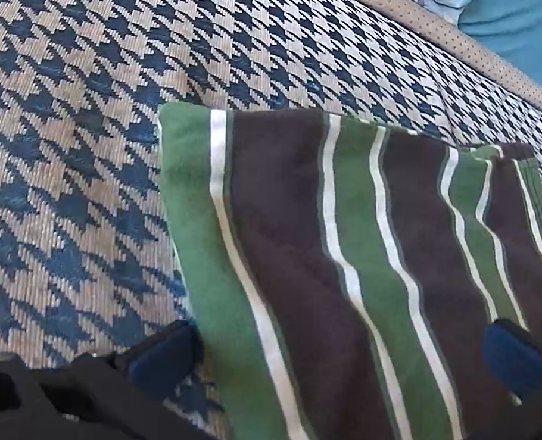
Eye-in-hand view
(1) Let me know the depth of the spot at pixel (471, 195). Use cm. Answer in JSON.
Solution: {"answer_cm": 22.7}
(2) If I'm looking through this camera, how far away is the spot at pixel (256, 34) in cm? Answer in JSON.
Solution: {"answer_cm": 26.0}
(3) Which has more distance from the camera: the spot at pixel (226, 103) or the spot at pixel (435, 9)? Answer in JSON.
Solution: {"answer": "spot at pixel (435, 9)"}
